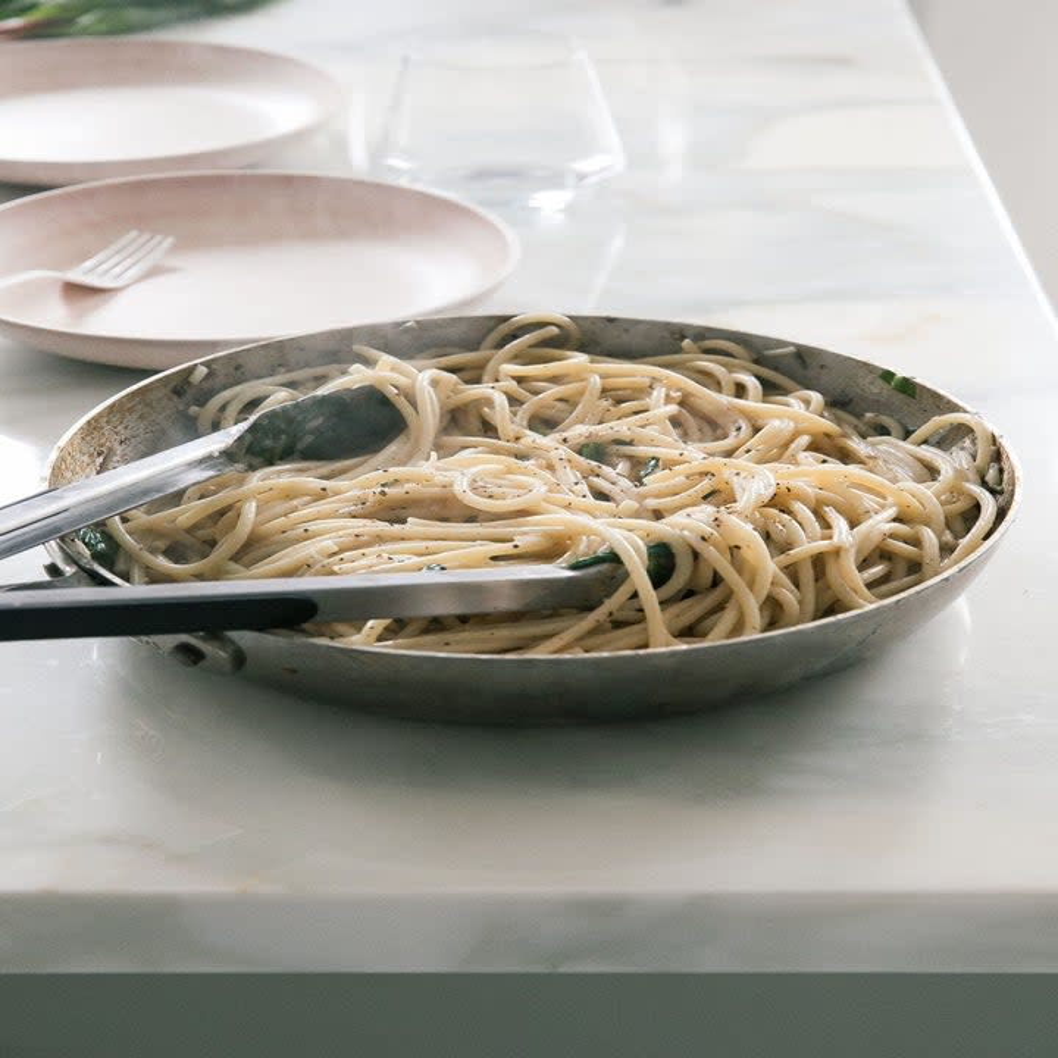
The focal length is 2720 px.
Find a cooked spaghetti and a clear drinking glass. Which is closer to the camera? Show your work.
Cooked spaghetti: pixel (592, 491), depth ~ 83.0 cm
Clear drinking glass: pixel (500, 119), depth ~ 134.6 cm
Comparison: 83.0 < 134.6
Closer to the camera: cooked spaghetti
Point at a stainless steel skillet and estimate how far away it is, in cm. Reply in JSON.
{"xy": [519, 676], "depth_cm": 69.3}
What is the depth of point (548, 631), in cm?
74.0
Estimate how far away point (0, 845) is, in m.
0.698
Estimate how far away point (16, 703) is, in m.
0.759
